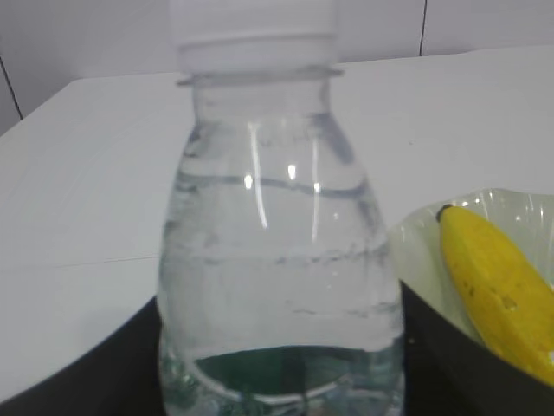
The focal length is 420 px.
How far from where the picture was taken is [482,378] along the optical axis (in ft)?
0.233

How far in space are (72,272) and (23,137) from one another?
0.321m

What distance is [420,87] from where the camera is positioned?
2.014ft

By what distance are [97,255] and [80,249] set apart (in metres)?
0.018

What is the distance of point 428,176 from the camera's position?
388 mm

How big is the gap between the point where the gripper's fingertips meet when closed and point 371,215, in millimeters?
231

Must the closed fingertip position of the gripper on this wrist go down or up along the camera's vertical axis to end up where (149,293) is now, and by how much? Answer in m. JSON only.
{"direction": "down", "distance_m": 0.032}

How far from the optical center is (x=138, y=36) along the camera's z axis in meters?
0.756

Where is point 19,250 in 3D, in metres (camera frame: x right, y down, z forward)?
(-0.194, 0.043, 0.324)

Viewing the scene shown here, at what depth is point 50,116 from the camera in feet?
1.975

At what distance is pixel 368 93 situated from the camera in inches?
23.96

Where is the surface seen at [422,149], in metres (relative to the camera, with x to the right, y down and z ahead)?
(0.149, -0.045, 0.437)

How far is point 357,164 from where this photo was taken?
1.369ft

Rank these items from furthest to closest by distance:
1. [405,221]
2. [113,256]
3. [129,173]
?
1. [129,173]
2. [113,256]
3. [405,221]

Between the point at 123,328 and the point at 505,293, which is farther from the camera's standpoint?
the point at 505,293

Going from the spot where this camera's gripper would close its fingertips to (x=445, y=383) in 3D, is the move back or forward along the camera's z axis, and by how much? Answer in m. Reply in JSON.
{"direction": "back", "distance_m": 0.050}

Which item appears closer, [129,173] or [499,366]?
[499,366]

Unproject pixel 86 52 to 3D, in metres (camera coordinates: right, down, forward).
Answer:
(-0.340, -0.252, 0.769)

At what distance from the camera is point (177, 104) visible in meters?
0.617

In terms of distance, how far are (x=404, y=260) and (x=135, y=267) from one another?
0.596 feet

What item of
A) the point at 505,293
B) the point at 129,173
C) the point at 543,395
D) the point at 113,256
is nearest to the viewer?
the point at 543,395

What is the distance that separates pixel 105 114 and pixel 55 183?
20.2cm

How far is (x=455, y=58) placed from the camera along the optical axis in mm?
748

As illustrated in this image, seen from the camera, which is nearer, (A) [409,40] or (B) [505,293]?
(B) [505,293]

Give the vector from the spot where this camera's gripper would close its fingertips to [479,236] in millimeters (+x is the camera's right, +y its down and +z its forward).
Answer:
(104, -9, 104)

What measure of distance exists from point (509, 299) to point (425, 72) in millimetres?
556

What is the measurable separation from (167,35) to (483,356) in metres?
0.779
